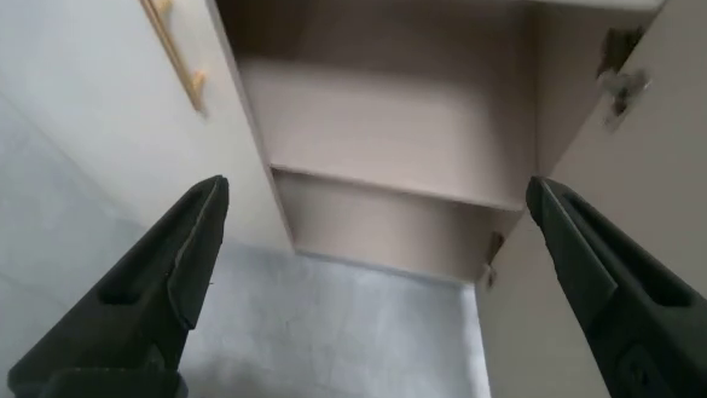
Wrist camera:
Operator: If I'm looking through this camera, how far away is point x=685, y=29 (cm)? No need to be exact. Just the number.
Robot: 28
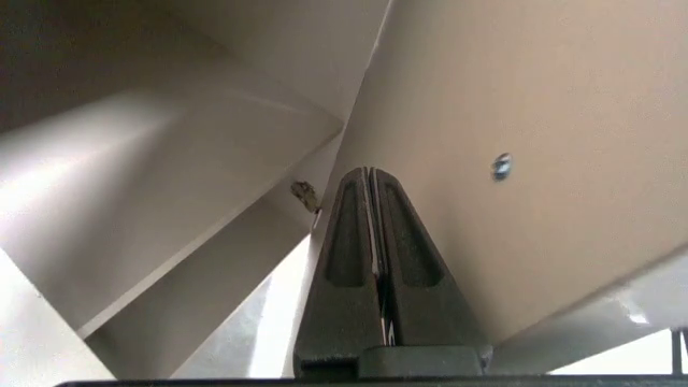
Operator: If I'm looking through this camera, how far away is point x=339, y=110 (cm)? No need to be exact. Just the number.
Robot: 48
